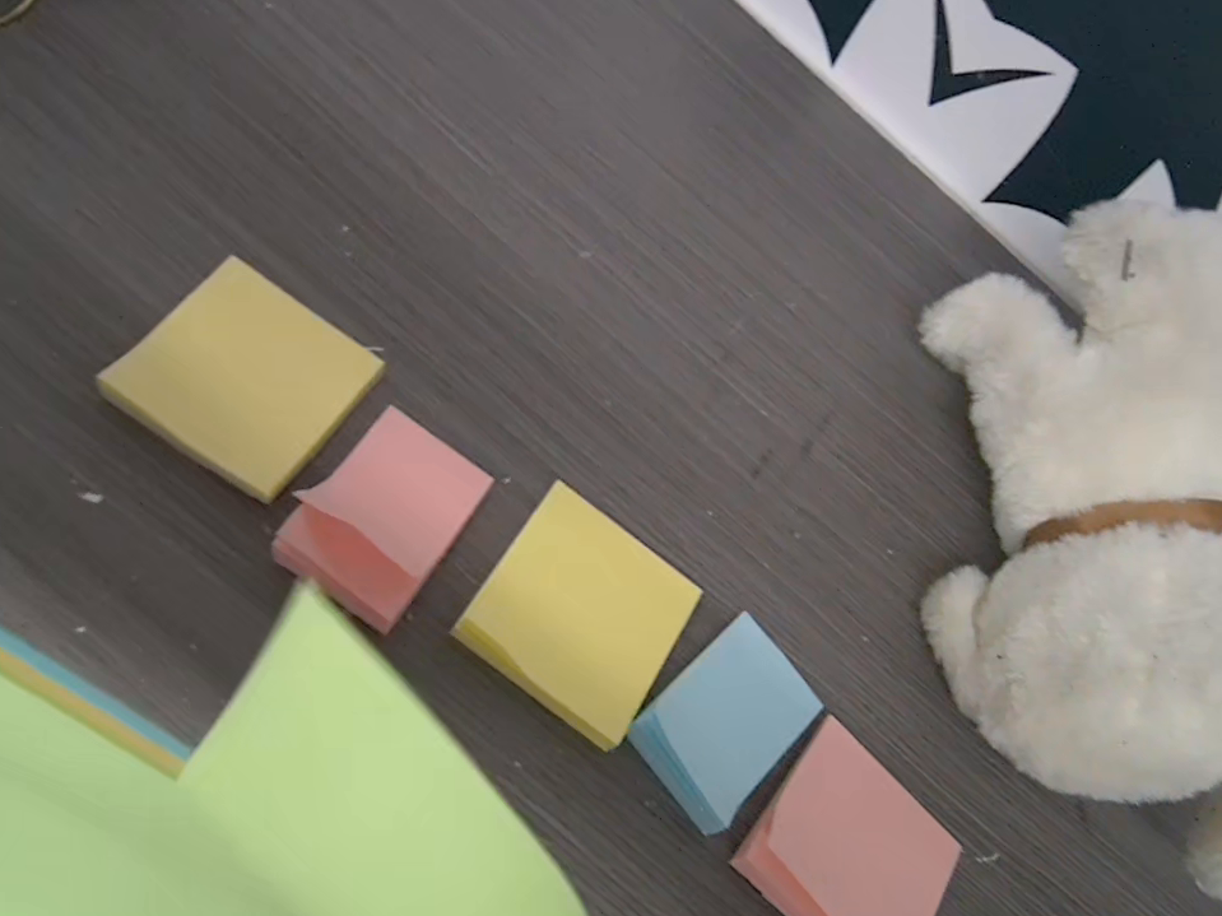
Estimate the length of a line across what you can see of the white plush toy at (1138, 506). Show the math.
Physical size ≈ 22.6 cm
Edge pixels: (1099, 797), (1178, 212)
Apparent size = sqrt((1178 - 1099)^2 + (797 - 212)^2) = 590 px
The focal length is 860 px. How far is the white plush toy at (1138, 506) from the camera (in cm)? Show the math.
Distance = focal length * physical size / apparent size = 860 * 22.6 / 590 = 32.9 cm
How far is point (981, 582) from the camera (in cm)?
38.1
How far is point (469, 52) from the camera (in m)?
0.43
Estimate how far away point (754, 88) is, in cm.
48.7
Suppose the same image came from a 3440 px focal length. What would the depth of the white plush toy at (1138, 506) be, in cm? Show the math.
Distance = focal length * physical size / apparent size = 3440 * 22.6 / 590 = 131.8 cm
